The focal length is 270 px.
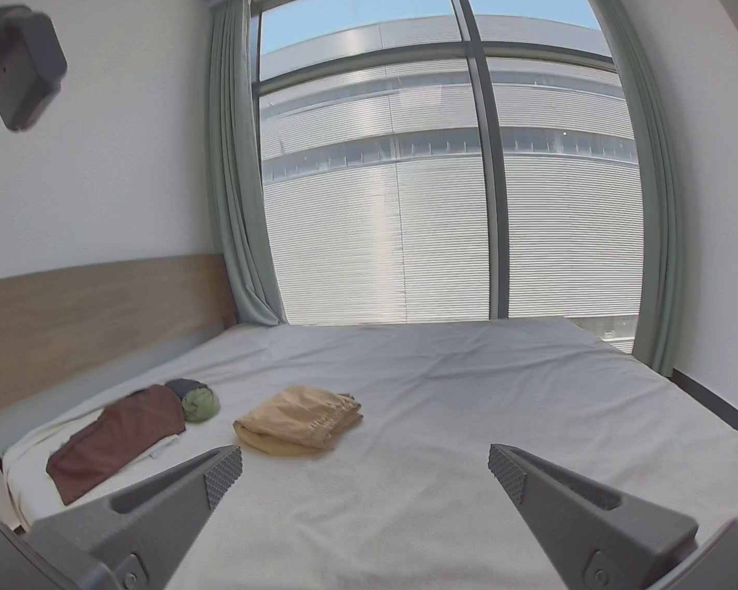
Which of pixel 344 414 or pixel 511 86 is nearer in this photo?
pixel 344 414

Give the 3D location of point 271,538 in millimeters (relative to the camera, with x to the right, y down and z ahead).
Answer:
(-143, 355, 287)

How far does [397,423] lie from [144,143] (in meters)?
1.692

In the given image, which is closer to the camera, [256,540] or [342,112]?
[256,540]

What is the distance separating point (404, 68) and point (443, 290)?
1.420 meters

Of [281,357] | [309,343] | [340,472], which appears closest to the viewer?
[340,472]

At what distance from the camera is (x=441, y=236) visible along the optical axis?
4.907 feet

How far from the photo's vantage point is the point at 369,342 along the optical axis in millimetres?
1163

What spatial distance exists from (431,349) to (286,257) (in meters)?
1.056

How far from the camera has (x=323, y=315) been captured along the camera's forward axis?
1.626 m

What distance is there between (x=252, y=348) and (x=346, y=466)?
866 mm

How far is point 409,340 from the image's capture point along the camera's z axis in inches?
44.78

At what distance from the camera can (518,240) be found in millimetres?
1334

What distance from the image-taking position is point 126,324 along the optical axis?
34.98 inches

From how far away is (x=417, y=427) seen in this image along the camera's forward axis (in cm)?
54.4

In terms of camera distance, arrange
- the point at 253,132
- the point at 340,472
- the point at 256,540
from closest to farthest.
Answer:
the point at 256,540
the point at 340,472
the point at 253,132

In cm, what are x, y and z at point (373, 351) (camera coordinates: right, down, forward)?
(1.7, 22.5, 104.8)

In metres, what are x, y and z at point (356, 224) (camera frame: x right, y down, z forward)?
(-0.075, -0.410, 1.546)

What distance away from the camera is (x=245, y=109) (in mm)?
1373

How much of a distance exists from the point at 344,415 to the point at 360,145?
4.901 ft

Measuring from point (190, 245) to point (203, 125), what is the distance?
85.2 cm

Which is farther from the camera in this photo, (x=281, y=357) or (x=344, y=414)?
(x=281, y=357)

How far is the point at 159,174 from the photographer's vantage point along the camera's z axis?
113.7 centimetres
